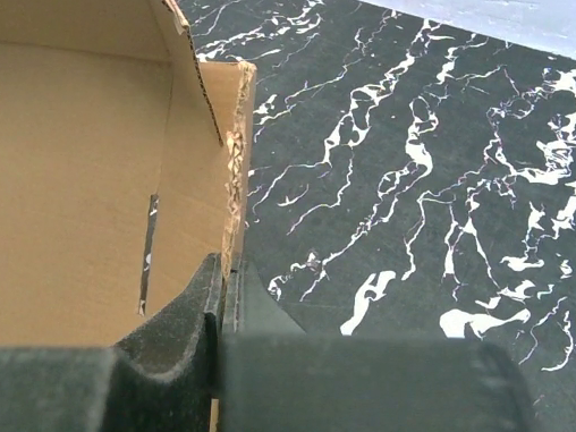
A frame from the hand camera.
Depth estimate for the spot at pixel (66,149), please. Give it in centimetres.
18.7 cm from the camera.

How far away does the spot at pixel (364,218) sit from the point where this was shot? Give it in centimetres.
Maybe 32.5 cm.

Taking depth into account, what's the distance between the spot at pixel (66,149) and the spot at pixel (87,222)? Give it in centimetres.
Just about 3.0 cm.

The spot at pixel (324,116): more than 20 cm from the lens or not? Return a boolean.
true

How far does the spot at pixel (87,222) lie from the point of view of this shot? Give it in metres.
Somewhere near 0.189 m.

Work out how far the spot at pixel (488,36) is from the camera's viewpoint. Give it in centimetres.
Roughly 45.3 cm.

